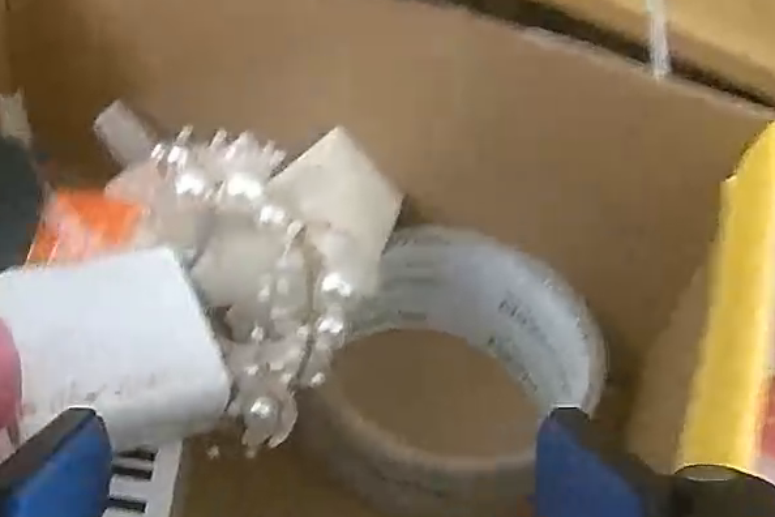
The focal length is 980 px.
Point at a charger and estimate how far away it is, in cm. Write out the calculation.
Pixel: (116, 345)
Edges: (82, 262), (131, 447)
Size in the image = √((131 − 82)² + (447 − 262)²) = 191 px
True size ≈ 4.5 cm
Depth = focal length × true size / size in the image = 980 × 4.5 / 191 = 23.1 cm
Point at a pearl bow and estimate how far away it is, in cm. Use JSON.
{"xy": [266, 240], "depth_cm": 22.8}
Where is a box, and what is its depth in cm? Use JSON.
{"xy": [743, 319], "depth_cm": 18.5}
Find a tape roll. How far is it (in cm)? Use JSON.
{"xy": [455, 371], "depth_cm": 30.1}
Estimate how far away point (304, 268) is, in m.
0.227
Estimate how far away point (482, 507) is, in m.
0.247
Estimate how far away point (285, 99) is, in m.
0.284
